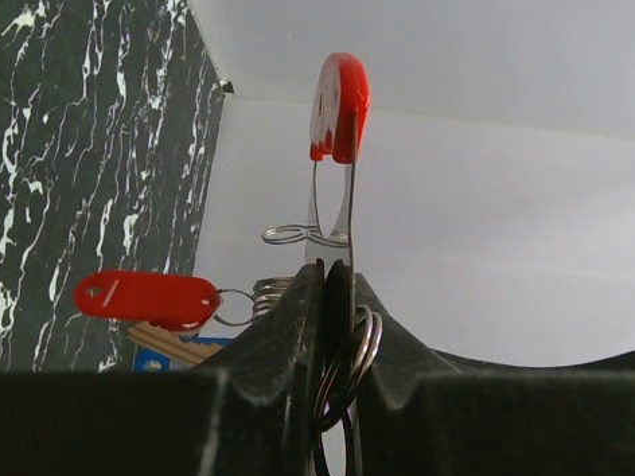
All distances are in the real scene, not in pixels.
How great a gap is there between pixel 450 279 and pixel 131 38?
0.53 meters

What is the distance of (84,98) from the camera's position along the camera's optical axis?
0.41 meters

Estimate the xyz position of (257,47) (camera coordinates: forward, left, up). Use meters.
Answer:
(0.751, 0.085, 0.274)

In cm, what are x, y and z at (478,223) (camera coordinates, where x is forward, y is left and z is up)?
(80.2, -24.8, 2.2)

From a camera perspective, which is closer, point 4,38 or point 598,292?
point 4,38

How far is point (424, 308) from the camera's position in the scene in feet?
2.52

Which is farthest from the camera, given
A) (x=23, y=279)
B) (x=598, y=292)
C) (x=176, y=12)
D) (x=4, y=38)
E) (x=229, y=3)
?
(x=598, y=292)

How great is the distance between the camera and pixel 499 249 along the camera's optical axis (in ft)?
2.58

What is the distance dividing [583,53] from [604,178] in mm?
237

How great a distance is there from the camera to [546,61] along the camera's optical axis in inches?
27.23

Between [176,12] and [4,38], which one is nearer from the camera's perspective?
[4,38]

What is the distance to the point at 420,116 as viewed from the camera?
2.836ft

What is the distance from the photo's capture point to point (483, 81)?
0.75 metres

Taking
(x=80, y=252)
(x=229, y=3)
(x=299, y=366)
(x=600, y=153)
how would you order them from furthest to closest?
(x=600, y=153), (x=229, y=3), (x=80, y=252), (x=299, y=366)

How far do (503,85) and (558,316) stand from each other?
34.8 centimetres

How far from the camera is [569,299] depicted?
0.76 m

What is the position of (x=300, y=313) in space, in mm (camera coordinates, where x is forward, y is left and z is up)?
(109, 3, -15)

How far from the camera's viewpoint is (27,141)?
0.35 m

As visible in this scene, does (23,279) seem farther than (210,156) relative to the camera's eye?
No

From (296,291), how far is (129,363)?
1.604 feet

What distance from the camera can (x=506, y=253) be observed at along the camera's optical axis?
786 mm

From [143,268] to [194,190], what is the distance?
0.18m

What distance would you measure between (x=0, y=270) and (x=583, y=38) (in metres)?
0.67
